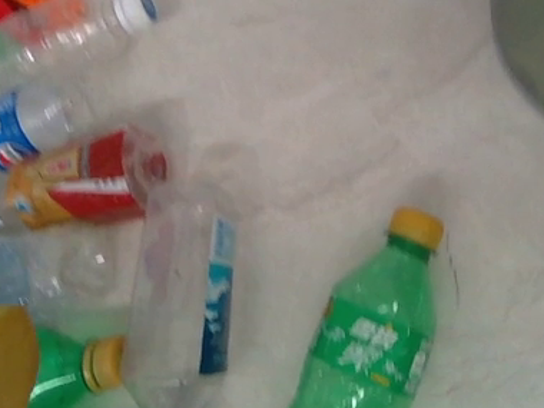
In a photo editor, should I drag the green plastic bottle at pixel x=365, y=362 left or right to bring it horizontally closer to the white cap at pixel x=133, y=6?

Left.

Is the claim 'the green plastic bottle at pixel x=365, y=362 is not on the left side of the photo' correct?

Yes.

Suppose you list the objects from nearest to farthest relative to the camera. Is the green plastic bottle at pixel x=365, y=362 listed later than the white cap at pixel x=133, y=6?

No.

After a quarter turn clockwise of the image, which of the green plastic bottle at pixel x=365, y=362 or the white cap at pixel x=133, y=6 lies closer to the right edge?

The white cap.

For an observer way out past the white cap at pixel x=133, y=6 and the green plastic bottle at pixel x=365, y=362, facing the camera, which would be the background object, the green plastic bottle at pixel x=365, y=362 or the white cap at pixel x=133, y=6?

The green plastic bottle.

